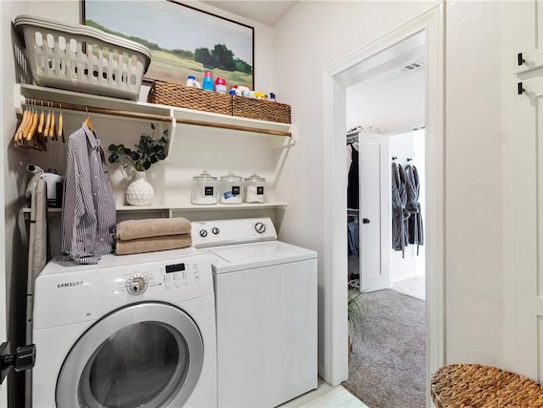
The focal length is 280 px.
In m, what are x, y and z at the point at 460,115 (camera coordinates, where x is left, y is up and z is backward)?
(-0.78, 0.36, -1.13)

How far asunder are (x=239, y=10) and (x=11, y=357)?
2.44 m

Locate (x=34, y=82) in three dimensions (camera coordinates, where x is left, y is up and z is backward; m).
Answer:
(1.23, 0.63, -1.46)

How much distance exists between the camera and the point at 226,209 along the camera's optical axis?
2.20 m

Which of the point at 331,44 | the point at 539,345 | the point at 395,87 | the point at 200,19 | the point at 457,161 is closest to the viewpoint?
the point at 539,345

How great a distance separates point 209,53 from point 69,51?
3.38 feet

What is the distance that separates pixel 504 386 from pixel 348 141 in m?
3.06

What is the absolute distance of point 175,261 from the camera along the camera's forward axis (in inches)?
53.2

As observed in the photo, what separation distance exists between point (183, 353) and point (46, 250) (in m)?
0.84

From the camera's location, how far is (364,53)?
5.04ft

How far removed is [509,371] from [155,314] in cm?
140

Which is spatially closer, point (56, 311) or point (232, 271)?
point (56, 311)

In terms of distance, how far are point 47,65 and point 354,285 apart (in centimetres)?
345

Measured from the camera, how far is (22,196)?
1401mm

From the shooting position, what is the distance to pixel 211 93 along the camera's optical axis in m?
1.86

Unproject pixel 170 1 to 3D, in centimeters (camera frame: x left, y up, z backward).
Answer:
(72, 145, -199)

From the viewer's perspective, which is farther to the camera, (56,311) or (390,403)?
(390,403)

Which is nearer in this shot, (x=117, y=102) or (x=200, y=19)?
(x=117, y=102)

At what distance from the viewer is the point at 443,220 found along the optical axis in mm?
1183

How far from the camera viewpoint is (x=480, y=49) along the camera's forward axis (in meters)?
1.06

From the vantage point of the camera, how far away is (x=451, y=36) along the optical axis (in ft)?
3.77

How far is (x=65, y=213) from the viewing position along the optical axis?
4.18 ft

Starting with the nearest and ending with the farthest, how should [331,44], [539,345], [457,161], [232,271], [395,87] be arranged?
[539,345] < [457,161] < [232,271] < [331,44] < [395,87]
